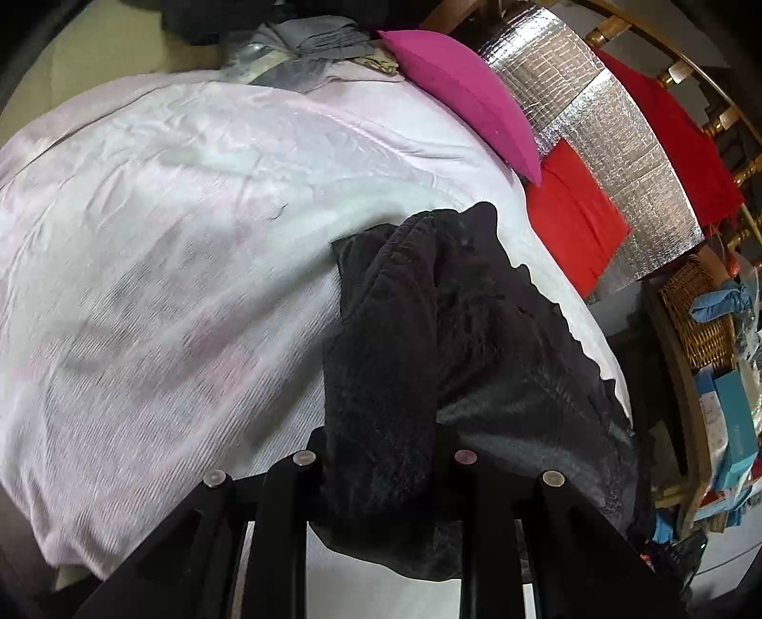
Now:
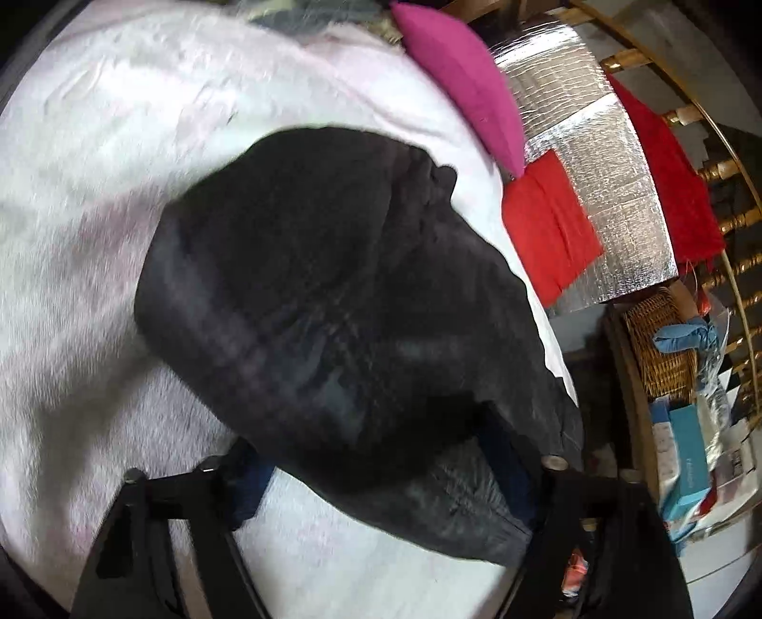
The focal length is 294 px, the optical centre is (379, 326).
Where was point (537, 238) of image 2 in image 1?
[566, 232]
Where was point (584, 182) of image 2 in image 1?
[599, 165]
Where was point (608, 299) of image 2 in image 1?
[643, 276]
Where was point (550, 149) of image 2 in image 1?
[561, 138]
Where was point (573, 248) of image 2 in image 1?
[602, 234]
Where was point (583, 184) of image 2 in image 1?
[599, 167]
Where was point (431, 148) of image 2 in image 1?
[456, 175]
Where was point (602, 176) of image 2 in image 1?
[615, 155]
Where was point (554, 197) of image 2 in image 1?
[575, 187]
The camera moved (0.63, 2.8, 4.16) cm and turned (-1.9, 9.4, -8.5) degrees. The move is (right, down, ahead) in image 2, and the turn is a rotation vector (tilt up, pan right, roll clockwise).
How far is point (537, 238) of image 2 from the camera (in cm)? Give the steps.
In image 1: (566, 232)
Lens distortion: too large to triangulate
Depth ≈ 71.4 cm
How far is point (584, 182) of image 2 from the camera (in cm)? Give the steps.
In image 1: (599, 165)
Lens distortion: too large to triangulate
Depth ≈ 71.4 cm
